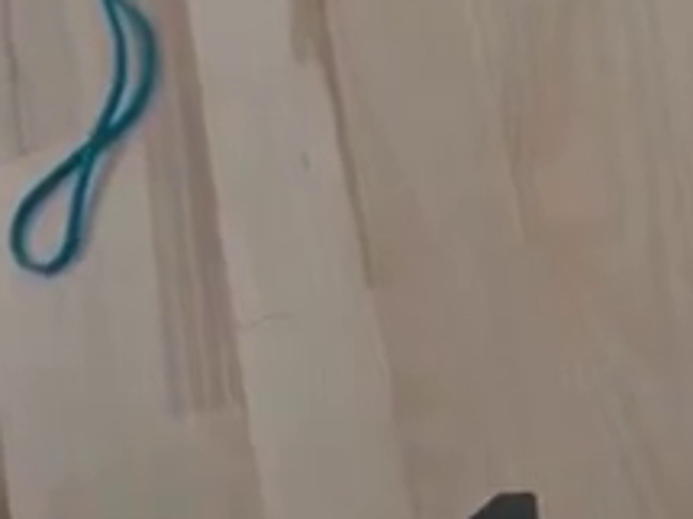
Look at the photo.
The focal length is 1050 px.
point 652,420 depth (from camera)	9.8 inches.
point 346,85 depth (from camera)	12.4 inches.
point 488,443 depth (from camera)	10.7 inches.
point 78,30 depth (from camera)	14.7 inches.
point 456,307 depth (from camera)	11.1 inches.
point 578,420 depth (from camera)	10.2 inches.
